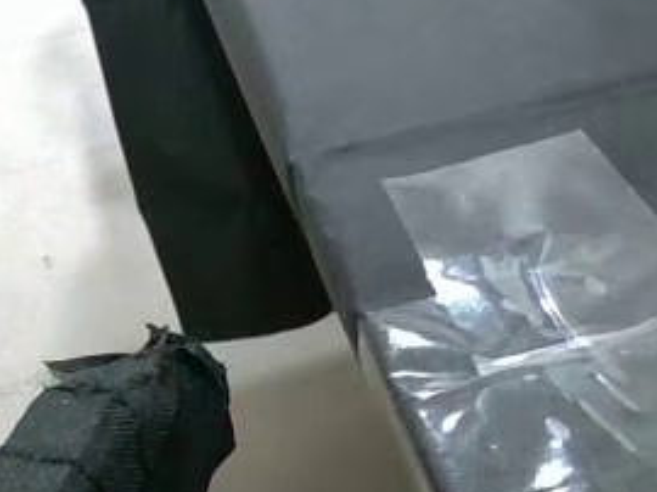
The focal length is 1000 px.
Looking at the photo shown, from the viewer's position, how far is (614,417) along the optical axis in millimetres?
173

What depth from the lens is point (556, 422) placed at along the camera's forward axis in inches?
6.86

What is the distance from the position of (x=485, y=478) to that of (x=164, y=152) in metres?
0.687

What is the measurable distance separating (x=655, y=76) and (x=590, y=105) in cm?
2.4

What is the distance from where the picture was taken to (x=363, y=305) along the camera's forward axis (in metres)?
0.212

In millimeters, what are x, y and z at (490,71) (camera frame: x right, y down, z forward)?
(48, -50, 285)

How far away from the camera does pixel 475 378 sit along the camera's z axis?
187 mm

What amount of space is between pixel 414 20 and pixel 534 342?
0.511 feet

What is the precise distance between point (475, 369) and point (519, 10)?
16.3 centimetres

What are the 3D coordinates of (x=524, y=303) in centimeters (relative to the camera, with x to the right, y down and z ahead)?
(4.1, 1.2, 20.3)

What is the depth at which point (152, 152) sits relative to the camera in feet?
2.717

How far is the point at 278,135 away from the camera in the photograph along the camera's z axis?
0.911ft

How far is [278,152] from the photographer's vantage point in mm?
273

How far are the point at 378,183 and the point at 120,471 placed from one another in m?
0.174

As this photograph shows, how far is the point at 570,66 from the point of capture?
0.281 meters

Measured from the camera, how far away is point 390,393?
7.50 inches

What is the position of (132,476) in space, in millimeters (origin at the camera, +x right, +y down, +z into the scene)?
(-15, 18, 80)
